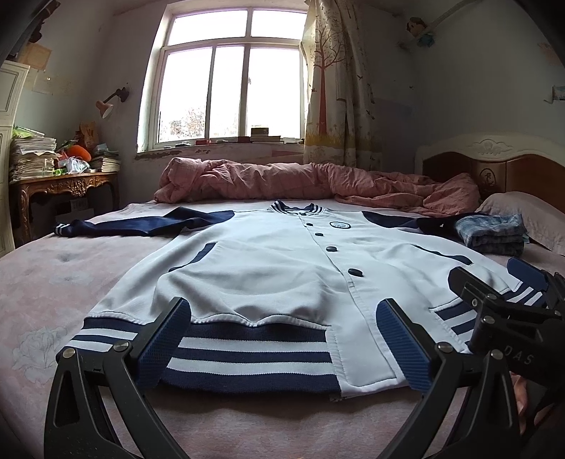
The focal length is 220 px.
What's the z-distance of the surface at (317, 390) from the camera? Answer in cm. 9.1 cm
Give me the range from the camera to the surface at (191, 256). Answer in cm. 30.9 cm
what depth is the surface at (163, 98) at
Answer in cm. 135.5 cm
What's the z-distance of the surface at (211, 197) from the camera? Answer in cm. 108.2 cm
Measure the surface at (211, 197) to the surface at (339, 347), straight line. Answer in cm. 106.5 cm
